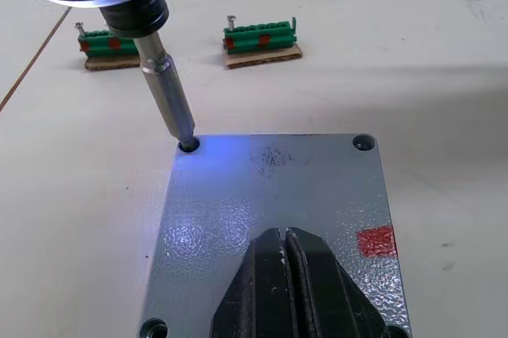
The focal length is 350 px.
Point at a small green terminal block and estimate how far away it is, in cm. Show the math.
Position in the image: (264, 36)
Edge pixels: (224, 37), (294, 34)
Span in pixels = sqrt((294 - 224)^2 + (37 - 34)^2) = 70 px
Actual span: about 4.6 cm
Depth = focal length * actual span / span in pixels = 350 * 4.6 / 70 = 23.0 cm
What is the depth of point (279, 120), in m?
0.208
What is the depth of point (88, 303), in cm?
15.5
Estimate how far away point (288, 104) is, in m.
0.215
